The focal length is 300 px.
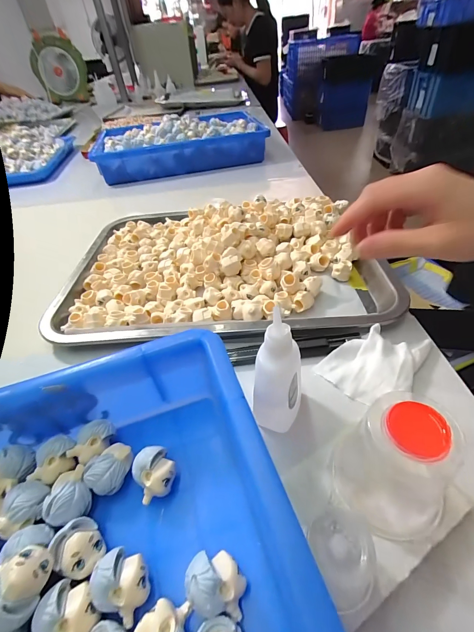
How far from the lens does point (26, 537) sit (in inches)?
6.12

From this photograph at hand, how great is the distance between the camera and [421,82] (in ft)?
6.435

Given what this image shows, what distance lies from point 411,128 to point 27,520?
2783 millimetres

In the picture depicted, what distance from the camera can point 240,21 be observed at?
5.875 ft

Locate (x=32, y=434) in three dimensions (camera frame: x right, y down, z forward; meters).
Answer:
(-0.135, 0.079, 0.199)

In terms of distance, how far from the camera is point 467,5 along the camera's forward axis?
167.4cm

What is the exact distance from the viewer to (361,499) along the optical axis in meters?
0.168

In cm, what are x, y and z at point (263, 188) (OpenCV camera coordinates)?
(5.3, -26.2, 61.4)

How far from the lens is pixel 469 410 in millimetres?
209

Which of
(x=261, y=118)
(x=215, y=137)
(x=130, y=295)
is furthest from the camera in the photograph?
(x=261, y=118)

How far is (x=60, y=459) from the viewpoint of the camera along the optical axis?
188 millimetres

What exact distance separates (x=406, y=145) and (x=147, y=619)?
2.740 meters

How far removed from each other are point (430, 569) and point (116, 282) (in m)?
0.336

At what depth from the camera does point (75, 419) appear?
8.00 inches

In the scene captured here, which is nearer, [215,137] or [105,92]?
[215,137]

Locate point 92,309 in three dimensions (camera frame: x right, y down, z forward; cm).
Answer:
(-14.7, -0.7, 30.4)

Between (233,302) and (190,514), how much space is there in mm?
177

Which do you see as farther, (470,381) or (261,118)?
(261,118)

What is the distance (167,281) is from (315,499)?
0.781 feet

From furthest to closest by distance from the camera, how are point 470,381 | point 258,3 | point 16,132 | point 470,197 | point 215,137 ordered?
1. point 258,3
2. point 16,132
3. point 215,137
4. point 470,381
5. point 470,197

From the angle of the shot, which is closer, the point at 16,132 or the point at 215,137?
the point at 215,137

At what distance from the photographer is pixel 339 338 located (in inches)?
10.23

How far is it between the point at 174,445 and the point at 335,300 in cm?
20.4
